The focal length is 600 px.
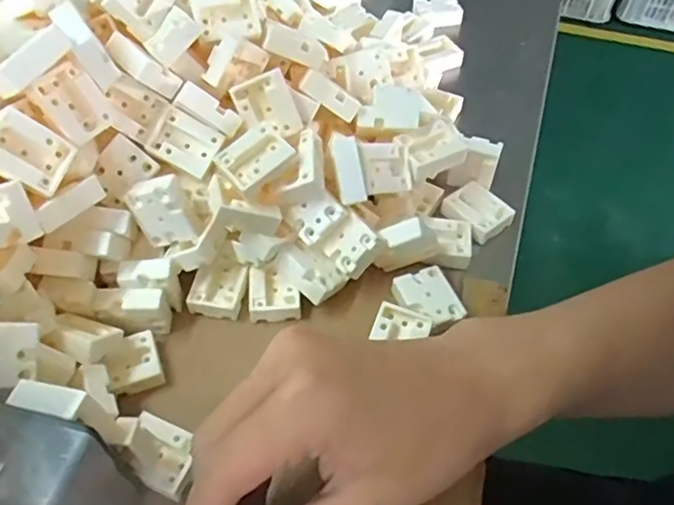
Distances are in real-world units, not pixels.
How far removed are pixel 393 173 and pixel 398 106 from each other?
0.040m

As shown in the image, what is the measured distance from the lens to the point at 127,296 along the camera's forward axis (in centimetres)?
30.8

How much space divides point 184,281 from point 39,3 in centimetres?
15.7

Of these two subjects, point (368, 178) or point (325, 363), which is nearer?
point (325, 363)

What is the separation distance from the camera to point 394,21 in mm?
461

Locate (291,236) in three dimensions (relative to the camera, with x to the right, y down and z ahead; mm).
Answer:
(-25, -9, 333)

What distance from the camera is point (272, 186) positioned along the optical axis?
31.4 cm

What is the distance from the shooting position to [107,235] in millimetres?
299

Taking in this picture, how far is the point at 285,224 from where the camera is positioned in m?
0.333

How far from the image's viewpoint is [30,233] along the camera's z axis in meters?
0.268

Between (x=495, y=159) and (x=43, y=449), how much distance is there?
0.290 metres

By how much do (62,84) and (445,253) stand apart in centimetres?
22.1

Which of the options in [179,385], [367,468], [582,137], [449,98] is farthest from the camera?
[582,137]

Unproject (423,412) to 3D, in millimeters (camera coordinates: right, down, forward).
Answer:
(29, 55, 207)

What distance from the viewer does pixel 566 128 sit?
1.764 m

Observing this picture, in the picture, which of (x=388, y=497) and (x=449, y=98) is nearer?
(x=388, y=497)

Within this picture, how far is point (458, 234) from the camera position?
369 mm

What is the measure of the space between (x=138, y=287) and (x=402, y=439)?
0.170 metres

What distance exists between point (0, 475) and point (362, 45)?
0.325 m

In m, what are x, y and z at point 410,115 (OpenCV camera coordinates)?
(0.043, -0.080, 0.356)

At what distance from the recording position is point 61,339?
28.0 cm

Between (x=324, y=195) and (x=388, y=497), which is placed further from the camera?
(x=324, y=195)

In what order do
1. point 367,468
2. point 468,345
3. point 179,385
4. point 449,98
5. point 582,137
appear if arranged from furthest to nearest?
point 582,137, point 449,98, point 179,385, point 468,345, point 367,468
